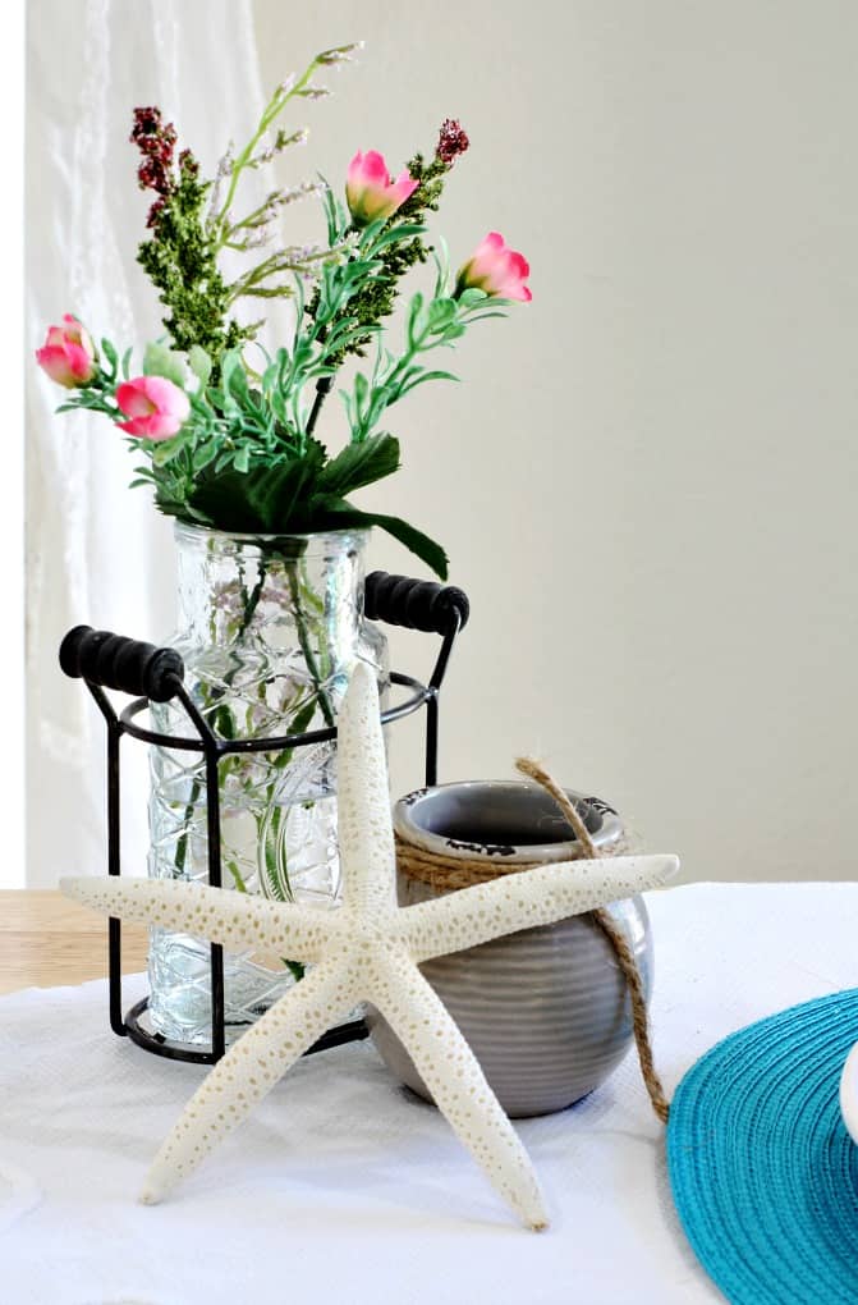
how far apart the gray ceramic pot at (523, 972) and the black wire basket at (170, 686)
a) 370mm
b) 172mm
b)

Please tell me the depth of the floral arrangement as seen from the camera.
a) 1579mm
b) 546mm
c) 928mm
c)

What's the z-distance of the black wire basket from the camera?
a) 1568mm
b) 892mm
b)

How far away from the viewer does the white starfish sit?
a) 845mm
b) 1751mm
a)

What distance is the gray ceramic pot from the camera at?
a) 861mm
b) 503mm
a)

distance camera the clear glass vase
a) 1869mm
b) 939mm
b)

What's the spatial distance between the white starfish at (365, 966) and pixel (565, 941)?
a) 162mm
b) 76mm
b)

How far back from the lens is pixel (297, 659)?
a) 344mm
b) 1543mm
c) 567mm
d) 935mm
d)

